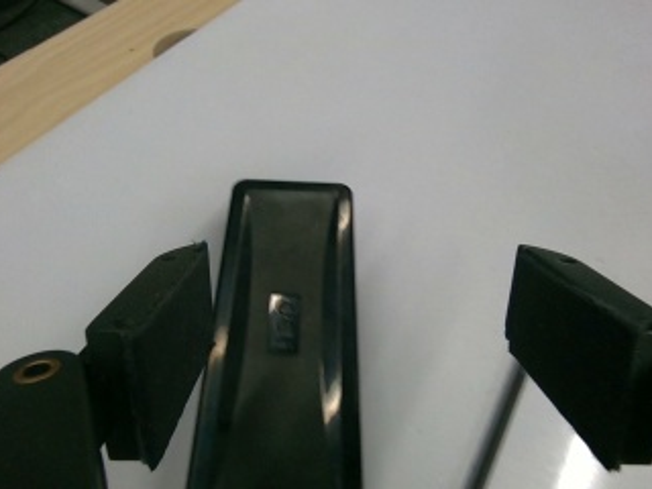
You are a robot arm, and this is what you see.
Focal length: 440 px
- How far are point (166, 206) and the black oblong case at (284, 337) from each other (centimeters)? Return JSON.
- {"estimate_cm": 10.0}
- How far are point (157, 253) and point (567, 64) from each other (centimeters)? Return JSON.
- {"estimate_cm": 28.1}
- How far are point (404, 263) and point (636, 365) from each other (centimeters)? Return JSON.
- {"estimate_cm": 13.3}
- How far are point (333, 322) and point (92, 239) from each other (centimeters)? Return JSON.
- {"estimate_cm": 11.9}
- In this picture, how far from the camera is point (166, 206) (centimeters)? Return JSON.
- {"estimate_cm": 20.7}
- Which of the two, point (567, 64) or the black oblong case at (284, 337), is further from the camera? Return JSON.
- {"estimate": "point (567, 64)"}
